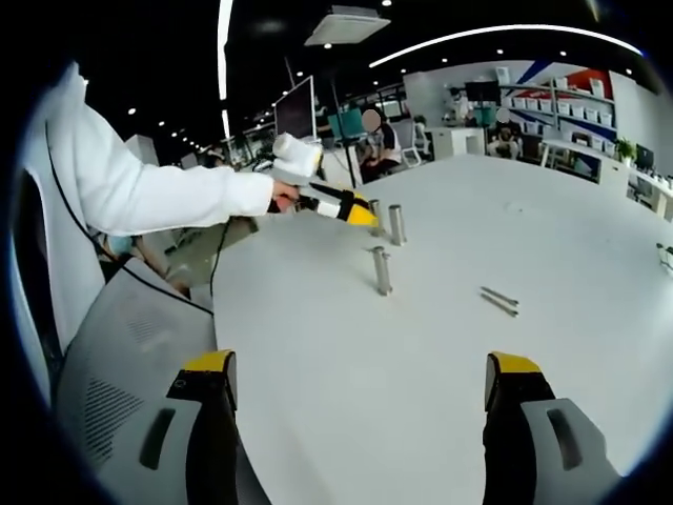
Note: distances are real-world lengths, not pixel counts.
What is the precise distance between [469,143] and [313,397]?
4034mm

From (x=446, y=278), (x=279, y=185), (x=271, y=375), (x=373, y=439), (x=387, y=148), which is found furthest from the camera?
(x=387, y=148)

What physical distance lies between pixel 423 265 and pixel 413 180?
0.446 metres

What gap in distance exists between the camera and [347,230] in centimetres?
44.4

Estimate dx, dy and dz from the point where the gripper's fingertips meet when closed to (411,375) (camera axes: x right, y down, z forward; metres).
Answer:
(0.050, 0.044, 0.049)

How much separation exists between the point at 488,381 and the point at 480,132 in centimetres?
412.3

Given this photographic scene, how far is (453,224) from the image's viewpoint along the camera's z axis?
0.379 m

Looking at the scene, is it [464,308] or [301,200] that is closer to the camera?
[464,308]

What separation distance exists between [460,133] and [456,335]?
11.773 feet

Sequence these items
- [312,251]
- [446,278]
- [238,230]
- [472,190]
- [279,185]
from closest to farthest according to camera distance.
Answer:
1. [446,278]
2. [279,185]
3. [312,251]
4. [472,190]
5. [238,230]

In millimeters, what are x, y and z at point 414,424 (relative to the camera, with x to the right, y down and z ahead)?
(50, 132, 134)

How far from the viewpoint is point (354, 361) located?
7.91 inches

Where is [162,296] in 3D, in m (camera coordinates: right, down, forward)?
(-0.271, 0.056, 0.232)

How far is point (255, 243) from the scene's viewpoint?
0.504 metres

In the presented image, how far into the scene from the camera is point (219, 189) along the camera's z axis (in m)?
0.275

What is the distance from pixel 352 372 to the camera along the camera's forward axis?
0.190m

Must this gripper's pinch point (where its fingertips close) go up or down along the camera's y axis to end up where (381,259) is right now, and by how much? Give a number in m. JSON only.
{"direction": "up", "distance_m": 0.059}

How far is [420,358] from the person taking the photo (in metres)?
0.186

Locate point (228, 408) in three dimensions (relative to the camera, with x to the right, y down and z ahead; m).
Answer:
(-0.047, 0.059, 0.062)

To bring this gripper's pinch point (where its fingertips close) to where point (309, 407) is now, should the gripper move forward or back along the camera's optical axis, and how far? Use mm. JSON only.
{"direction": "forward", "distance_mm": 39}

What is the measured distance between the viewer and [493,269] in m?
0.256

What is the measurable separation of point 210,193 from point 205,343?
8.50 inches

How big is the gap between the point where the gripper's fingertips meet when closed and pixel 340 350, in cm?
9.6

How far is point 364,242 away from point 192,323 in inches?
12.34

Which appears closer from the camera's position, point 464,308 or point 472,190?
point 464,308

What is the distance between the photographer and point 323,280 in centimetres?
32.4

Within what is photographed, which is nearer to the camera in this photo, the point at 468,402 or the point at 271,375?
the point at 468,402
